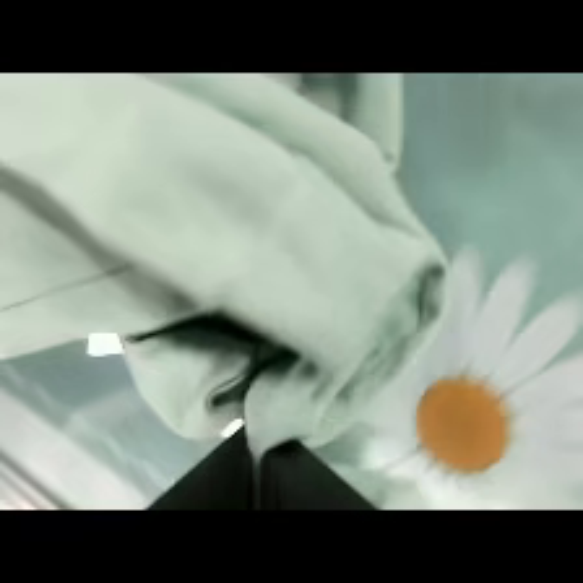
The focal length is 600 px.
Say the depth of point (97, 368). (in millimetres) The camera is separated from point (97, 368) by 390 mm.
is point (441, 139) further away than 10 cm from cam yes
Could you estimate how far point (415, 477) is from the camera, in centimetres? Point (415, 477) is at a depth of 26.9 cm.
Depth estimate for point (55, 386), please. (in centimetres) The depth of point (55, 386) is 42.5 cm.
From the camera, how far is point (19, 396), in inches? Seen from the camera, point (19, 396) lies at a depth of 18.1 in.
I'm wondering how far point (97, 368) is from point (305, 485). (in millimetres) The vector from point (305, 485) to point (97, 368) has a length of 271 mm.
